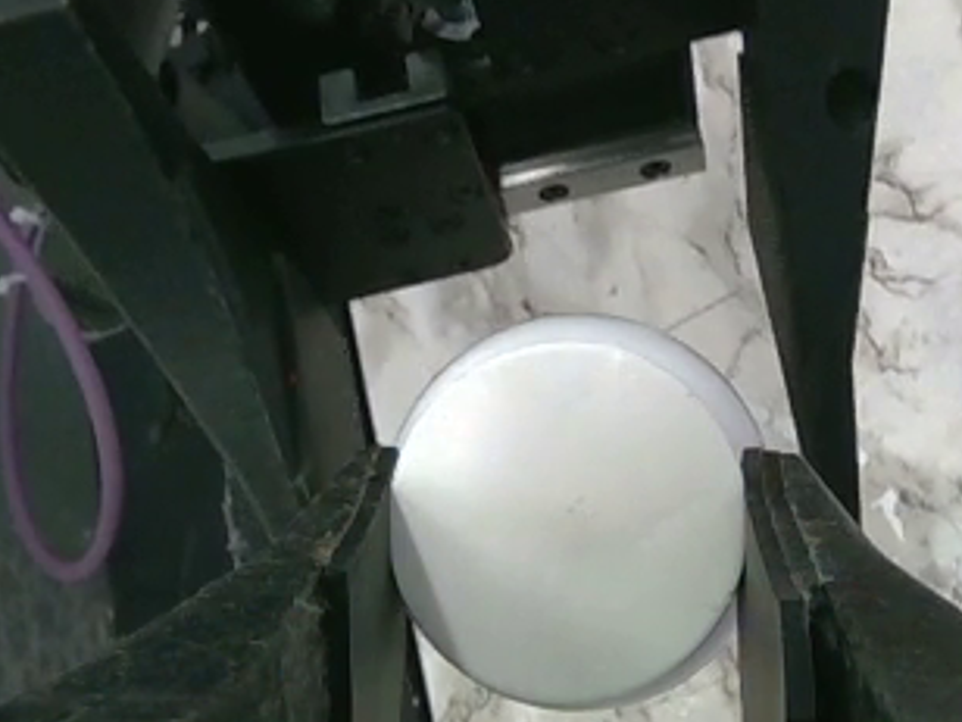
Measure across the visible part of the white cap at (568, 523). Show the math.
Actual size ≈ 4.1 cm
Endpoints: (546, 706), (593, 318)
Size in the image = √((593 - 546)² + (706 - 318)²) = 391 px
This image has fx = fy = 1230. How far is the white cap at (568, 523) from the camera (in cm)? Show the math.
Distance from the camera = focal length · actual size / size in the image = 1230 · 4.1 / 391 = 12.9 cm
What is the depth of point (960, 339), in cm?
41.0
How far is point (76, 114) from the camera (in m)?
0.16
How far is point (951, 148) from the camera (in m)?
0.43
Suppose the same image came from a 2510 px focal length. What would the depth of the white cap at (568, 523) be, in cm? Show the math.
Distance from the camera = focal length · actual size / size in the image = 2510 · 4.1 / 391 = 26.3 cm
